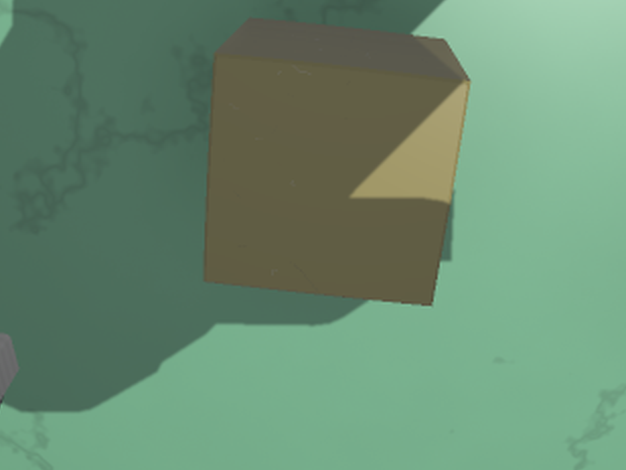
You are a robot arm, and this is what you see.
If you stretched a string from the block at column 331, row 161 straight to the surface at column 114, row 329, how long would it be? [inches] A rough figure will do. 5
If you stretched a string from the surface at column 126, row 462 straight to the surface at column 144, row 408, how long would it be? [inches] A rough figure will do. 1
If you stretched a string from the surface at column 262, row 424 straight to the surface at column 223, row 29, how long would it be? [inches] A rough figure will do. 5
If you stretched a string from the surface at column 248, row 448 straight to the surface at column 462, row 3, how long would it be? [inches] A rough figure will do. 7
